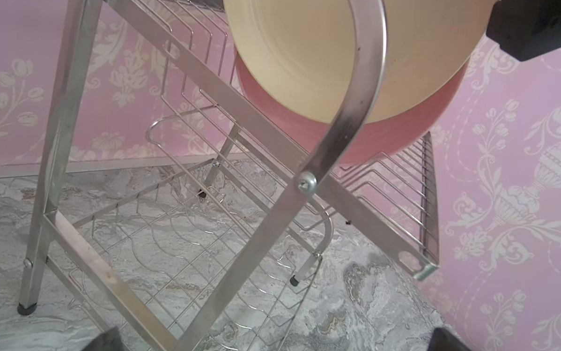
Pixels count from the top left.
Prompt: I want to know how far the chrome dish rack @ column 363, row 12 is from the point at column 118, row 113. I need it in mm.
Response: As the crow flies, the chrome dish rack @ column 363, row 12 to the point at column 118, row 113 is 495mm.

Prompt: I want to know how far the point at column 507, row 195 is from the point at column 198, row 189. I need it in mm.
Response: As the crow flies, the point at column 507, row 195 to the point at column 198, row 189 is 673mm.

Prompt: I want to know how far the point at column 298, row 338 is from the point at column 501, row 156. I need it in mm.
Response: As the crow flies, the point at column 298, row 338 to the point at column 501, row 156 is 583mm.

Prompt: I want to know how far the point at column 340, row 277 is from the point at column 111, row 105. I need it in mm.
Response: As the crow flies, the point at column 340, row 277 to the point at column 111, row 105 is 520mm.

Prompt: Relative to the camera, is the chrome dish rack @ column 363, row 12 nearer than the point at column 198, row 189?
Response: Yes

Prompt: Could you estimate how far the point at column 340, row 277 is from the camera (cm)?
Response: Relative to the camera, the point at column 340, row 277 sits at a depth of 65.7cm.

